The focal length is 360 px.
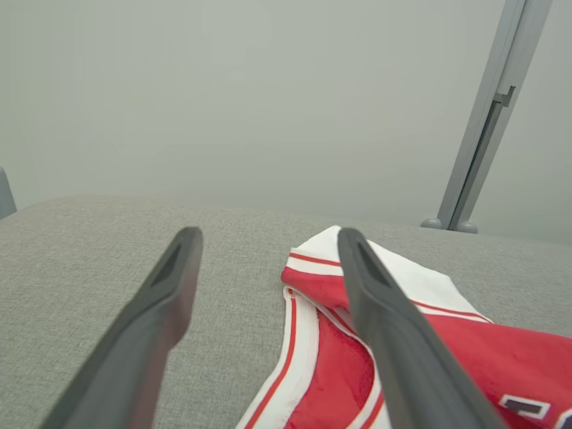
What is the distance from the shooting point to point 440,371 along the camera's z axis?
6.3 centimetres

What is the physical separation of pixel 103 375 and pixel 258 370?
173 millimetres

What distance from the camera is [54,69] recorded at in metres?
0.651

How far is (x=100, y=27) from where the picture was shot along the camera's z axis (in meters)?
0.607

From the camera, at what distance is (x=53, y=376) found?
20.5 cm

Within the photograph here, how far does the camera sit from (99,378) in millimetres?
61

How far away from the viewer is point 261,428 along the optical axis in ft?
0.609

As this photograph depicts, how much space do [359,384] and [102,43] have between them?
27.12 inches

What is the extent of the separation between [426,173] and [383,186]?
0.268 feet

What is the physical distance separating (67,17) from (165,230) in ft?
1.666

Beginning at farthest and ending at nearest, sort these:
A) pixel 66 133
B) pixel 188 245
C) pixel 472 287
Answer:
pixel 66 133, pixel 472 287, pixel 188 245

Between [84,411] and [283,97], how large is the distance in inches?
24.53

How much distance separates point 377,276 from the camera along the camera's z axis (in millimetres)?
85

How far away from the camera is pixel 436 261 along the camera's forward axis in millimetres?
347

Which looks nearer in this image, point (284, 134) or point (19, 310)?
point (19, 310)

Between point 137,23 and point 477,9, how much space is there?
1.812 ft

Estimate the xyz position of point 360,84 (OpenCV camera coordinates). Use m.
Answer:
(0.128, -0.222, 0.605)

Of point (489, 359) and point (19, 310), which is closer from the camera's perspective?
point (489, 359)

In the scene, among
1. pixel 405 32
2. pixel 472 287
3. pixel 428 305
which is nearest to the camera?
pixel 428 305

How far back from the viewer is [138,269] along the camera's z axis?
0.299 meters

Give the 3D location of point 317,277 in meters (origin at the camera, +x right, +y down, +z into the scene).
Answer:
(0.023, 0.047, 0.261)

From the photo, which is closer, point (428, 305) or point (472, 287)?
point (428, 305)

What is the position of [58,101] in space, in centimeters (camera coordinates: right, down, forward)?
(-45.0, -22.4, 68.1)
